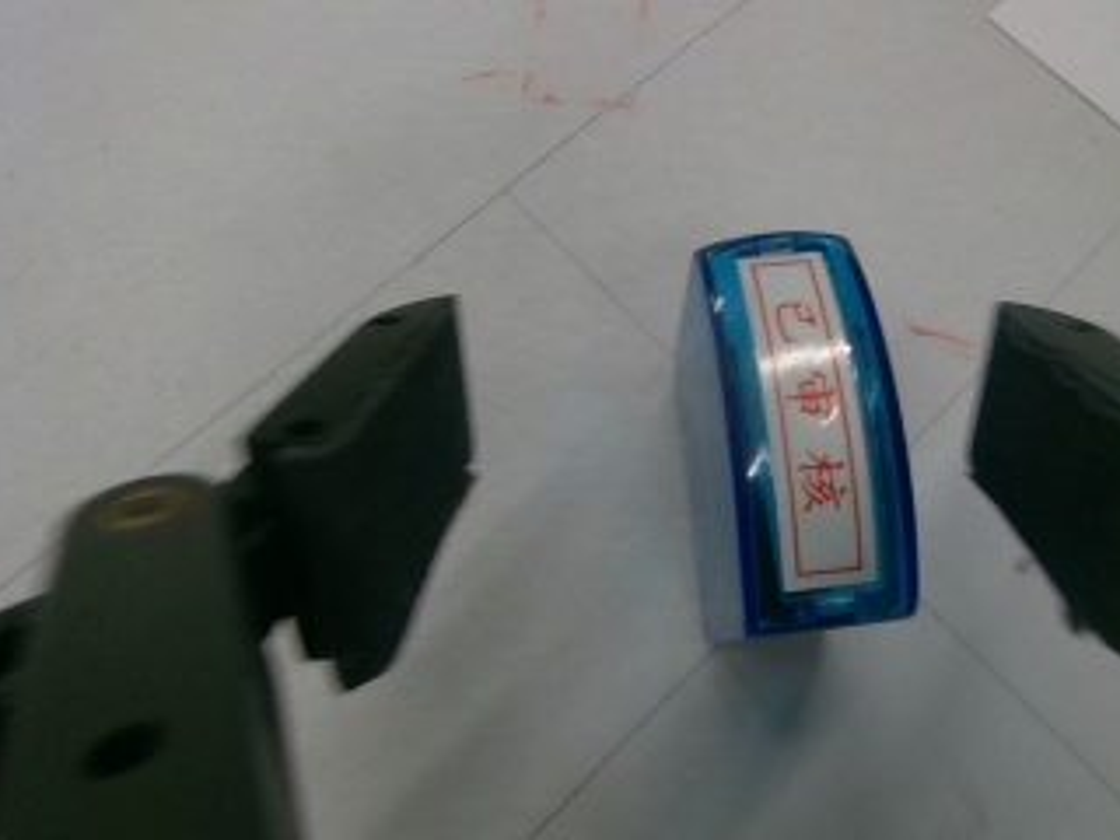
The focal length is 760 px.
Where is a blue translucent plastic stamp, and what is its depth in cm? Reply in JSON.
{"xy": [789, 400], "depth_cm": 8.1}
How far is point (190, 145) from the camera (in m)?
0.151
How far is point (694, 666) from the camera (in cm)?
12.4
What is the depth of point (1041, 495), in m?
0.083
